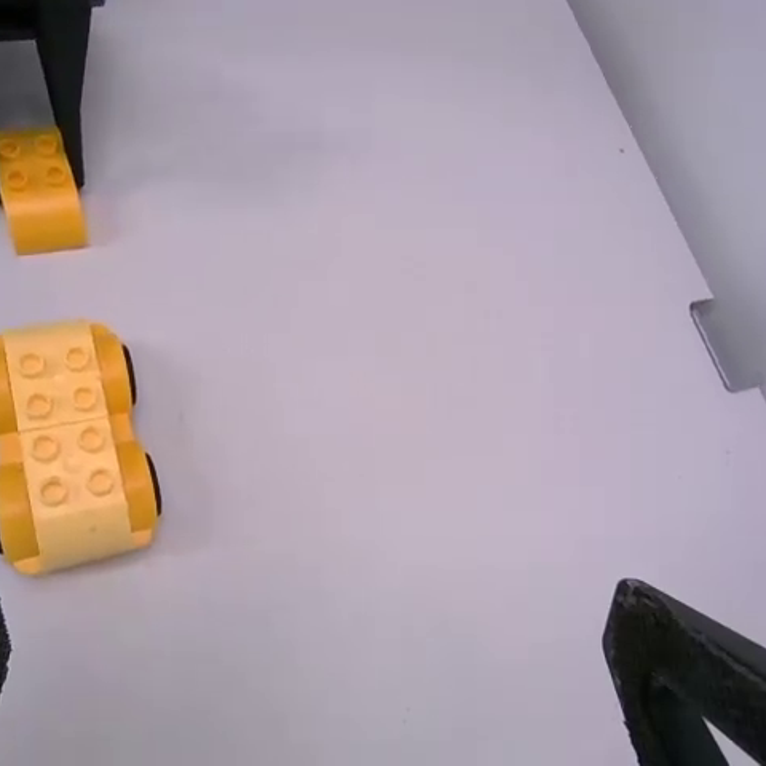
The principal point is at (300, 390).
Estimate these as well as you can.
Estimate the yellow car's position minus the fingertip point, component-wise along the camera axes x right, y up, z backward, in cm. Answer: -8.1, -0.2, -12.6
